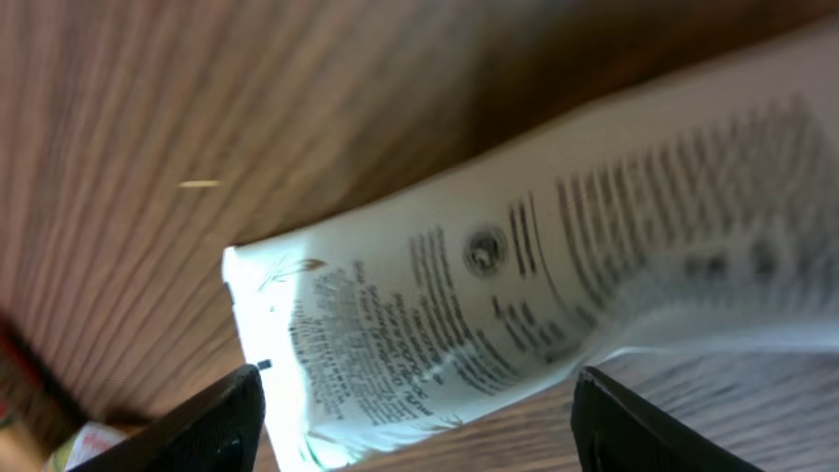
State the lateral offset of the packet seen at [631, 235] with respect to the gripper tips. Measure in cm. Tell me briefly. From here, 4.4 cm to the right.
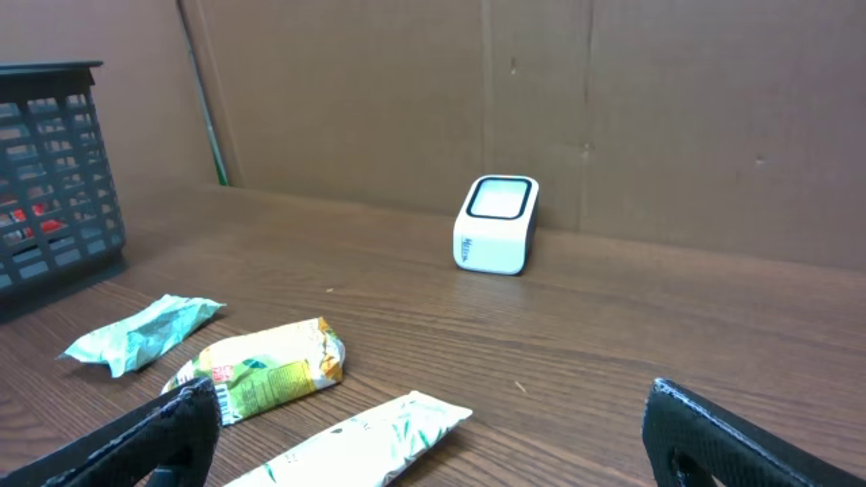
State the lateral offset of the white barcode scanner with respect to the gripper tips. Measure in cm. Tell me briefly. From here, 7.4 cm to the right.
